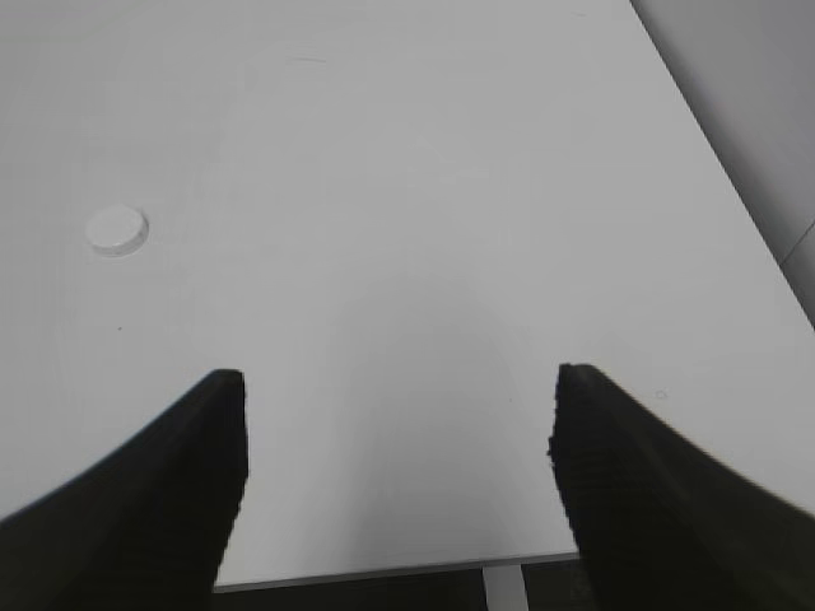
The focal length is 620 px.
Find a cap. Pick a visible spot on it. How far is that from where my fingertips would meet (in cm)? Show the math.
Where the fingertips would meet: at (404, 413), depth ~ 12.1 cm
Cap: at (116, 229), depth ~ 44.9 cm
Ahead = object depth - fingertip depth = 44.9 - 12.1 = 32.8 cm
Right of the fingertips ~ -20.8 cm
Down from the fingertips ~ -6.3 cm
Straight-line distance = sqrt(ahead**2 + right**2 + down**2) = sqrt(32.8**2 + (-20.8)**2 + (-6.3)**2) = 39.3 cm
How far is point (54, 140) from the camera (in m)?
0.50
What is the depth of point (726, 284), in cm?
44.5
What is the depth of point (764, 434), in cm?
38.0
